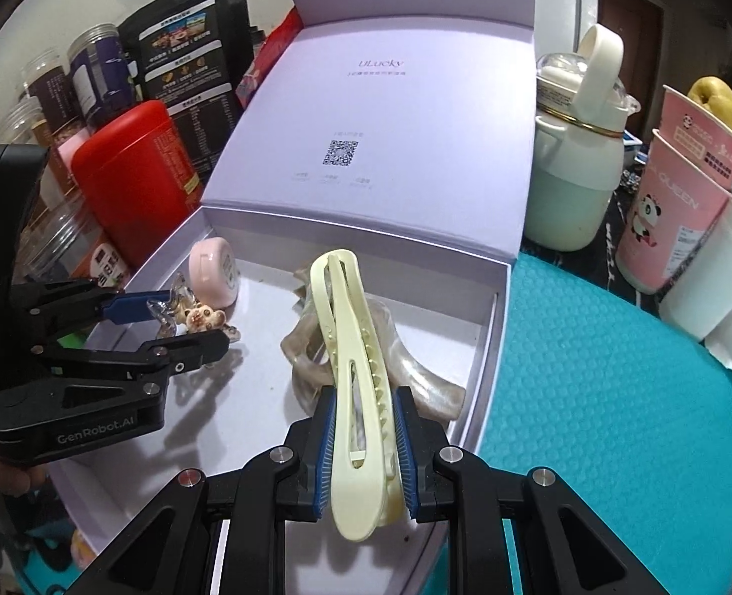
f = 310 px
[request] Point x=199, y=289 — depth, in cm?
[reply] 17.7cm
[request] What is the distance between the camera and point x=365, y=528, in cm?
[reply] 7.1cm
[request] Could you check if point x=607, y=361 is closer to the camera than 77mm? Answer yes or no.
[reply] no
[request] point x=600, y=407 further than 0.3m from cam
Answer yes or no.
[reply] no
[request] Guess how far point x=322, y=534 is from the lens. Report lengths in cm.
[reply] 11.7cm
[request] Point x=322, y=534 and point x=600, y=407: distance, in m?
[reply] 0.173m
